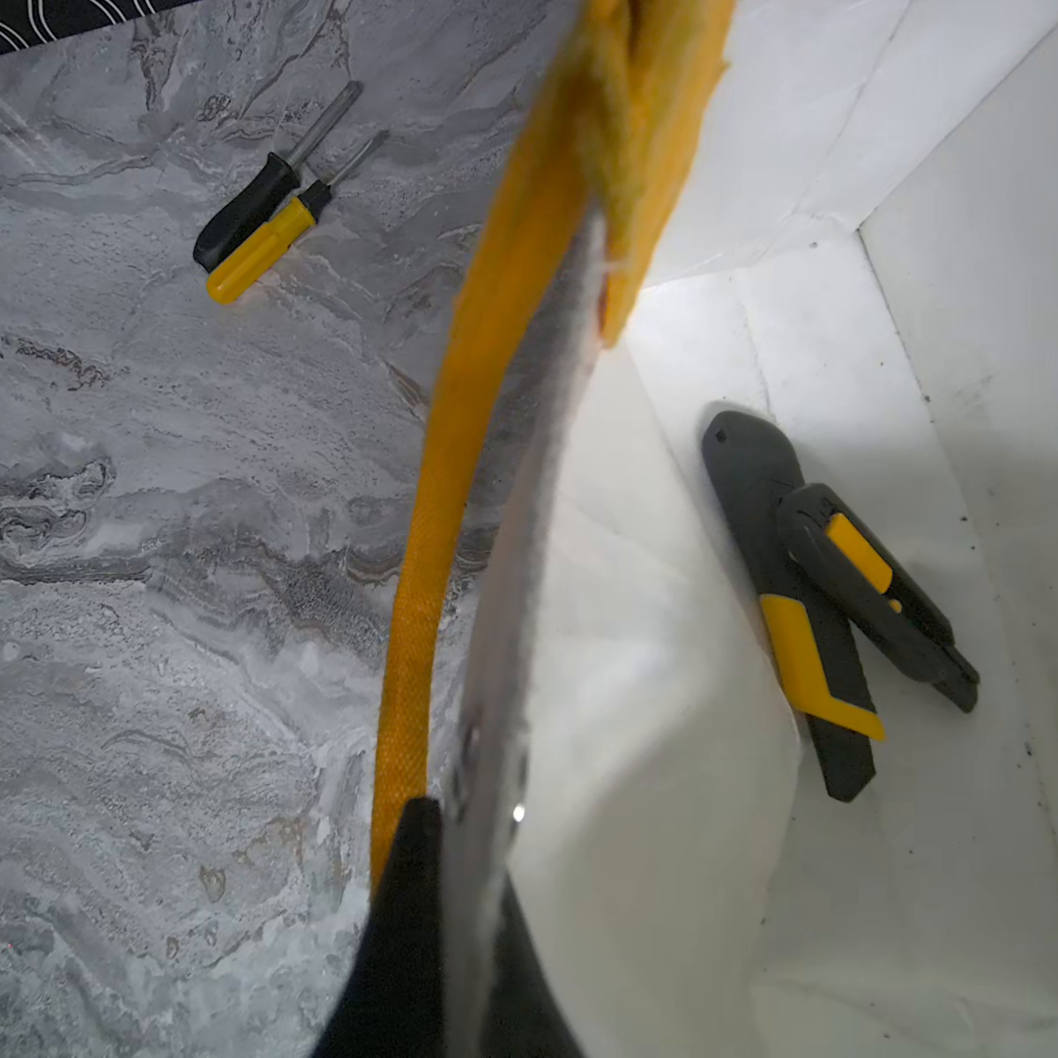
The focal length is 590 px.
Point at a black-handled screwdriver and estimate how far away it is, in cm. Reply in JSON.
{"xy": [261, 196], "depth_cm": 34.9}
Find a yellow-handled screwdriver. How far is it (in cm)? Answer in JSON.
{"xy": [261, 251], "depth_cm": 34.6}
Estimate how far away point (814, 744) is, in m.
0.255
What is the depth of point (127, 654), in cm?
32.7
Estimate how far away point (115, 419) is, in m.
0.359
